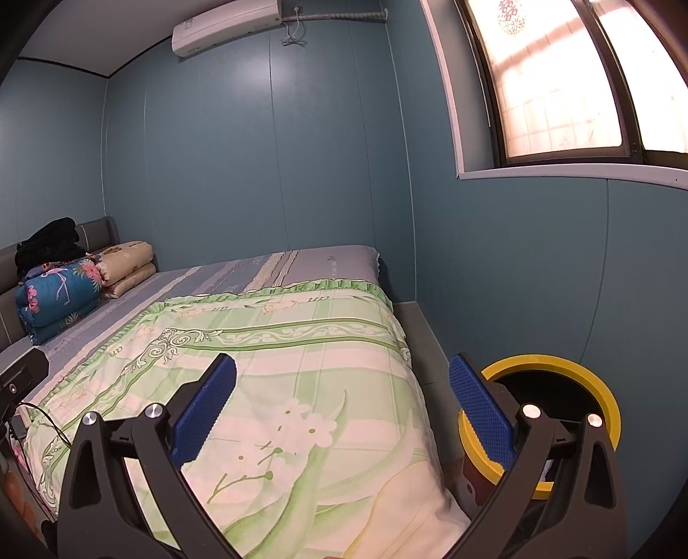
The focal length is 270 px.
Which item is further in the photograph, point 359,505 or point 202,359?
point 202,359

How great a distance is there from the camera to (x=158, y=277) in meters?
1.64

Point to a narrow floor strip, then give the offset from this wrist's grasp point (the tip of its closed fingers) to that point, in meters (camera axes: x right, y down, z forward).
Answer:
[421,331], offset (0.461, 0.269, 1.367)

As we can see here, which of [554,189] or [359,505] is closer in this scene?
[359,505]

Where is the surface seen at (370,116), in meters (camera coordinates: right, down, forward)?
(0.180, -1.065, 1.491)

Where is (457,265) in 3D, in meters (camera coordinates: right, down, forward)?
(0.467, -0.059, 1.010)

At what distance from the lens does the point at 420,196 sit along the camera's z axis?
4.813ft

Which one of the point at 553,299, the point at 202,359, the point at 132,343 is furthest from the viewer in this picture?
the point at 132,343

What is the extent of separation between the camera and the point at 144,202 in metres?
1.68

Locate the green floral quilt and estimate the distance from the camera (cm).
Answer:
[301,365], 49.2 cm

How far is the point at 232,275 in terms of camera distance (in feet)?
4.62

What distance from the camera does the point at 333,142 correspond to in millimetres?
1558

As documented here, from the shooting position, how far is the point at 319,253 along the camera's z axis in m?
1.61

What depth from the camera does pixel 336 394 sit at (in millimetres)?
403

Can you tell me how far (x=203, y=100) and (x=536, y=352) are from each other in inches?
92.20

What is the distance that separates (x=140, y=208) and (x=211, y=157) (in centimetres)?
82.8

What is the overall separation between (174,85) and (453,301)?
2516mm

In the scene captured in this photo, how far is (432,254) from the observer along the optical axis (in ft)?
4.49

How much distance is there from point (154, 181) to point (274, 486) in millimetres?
2266
